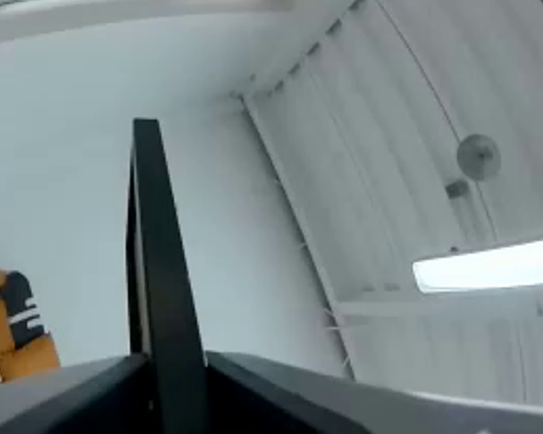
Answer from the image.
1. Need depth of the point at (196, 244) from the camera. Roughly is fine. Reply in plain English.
216cm from the camera.
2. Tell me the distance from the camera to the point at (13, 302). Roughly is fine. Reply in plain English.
Looks like 139cm.
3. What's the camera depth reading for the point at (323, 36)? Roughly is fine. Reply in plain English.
Depth: 204cm.
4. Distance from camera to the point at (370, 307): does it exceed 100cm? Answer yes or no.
Yes
